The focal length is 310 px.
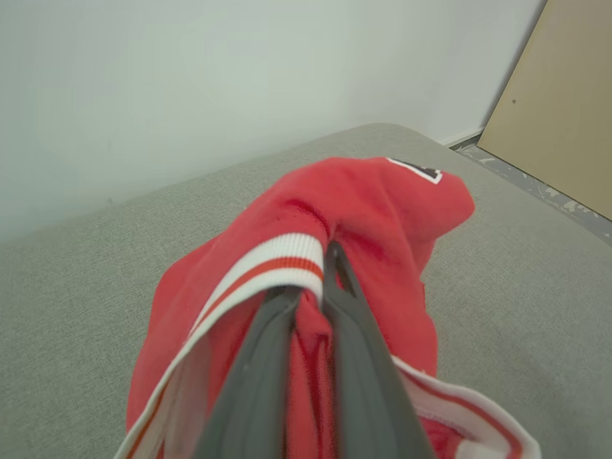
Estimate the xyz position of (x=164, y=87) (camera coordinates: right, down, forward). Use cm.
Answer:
(-20.6, -20.9, 46.2)

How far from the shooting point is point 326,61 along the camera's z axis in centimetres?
61.5

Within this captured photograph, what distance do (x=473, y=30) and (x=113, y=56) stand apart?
87.3cm

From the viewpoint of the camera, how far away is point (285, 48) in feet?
1.795

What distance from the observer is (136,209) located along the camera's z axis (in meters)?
0.358

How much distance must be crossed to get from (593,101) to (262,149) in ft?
3.572

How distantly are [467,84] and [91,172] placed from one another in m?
1.038

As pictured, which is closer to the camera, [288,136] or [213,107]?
[213,107]

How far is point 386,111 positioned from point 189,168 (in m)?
0.525

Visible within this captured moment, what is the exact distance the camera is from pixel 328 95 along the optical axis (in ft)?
2.192

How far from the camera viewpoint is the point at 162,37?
425 mm

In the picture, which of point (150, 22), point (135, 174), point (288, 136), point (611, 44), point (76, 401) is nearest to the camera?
point (76, 401)

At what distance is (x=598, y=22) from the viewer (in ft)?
2.865

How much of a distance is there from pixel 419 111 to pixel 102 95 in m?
0.788

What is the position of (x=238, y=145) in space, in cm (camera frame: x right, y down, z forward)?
(-12.8, -15.9, 59.9)

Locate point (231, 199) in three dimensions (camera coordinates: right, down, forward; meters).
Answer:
(-0.092, -0.037, 0.389)

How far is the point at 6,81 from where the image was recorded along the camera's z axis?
34.9 cm

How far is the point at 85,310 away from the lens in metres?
0.248

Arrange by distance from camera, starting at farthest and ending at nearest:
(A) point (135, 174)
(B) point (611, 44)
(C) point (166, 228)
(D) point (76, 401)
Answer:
(B) point (611, 44)
(A) point (135, 174)
(C) point (166, 228)
(D) point (76, 401)

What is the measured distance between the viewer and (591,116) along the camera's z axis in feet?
3.237

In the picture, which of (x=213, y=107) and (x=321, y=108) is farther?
(x=321, y=108)

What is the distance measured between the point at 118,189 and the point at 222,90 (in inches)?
9.19

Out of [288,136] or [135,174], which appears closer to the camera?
[135,174]
